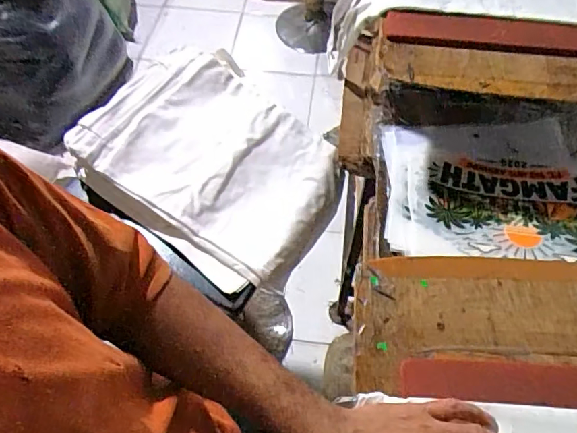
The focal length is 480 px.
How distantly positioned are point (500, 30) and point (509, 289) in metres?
0.421

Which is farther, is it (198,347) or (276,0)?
(276,0)

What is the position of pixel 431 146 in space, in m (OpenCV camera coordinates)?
(0.242, -0.119, 0.813)

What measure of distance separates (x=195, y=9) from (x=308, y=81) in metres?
0.764

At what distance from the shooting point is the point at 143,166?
0.806 m

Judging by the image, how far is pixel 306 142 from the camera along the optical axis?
897 millimetres

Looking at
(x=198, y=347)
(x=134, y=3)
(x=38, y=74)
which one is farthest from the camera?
(x=134, y=3)

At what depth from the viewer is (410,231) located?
0.712 meters

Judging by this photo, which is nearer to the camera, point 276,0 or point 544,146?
point 544,146

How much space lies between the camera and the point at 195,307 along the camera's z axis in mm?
426

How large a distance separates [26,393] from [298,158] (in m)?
0.694

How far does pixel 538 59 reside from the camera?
2.293ft

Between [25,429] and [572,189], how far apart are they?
0.785 metres

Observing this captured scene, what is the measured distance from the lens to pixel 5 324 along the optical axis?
236 millimetres

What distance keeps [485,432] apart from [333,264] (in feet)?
3.954

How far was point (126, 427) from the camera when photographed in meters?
0.294

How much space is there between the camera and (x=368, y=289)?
1.672 ft

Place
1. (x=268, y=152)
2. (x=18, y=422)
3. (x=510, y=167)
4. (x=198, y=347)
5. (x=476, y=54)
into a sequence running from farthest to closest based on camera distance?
(x=268, y=152)
(x=510, y=167)
(x=476, y=54)
(x=198, y=347)
(x=18, y=422)

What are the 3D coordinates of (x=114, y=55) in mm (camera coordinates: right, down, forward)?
(-755, -700, 2092)

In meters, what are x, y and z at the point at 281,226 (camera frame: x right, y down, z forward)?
(-0.012, 0.016, 0.808)

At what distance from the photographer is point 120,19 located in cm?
230.3

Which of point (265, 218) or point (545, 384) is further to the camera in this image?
point (265, 218)

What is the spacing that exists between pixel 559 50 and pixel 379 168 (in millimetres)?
309
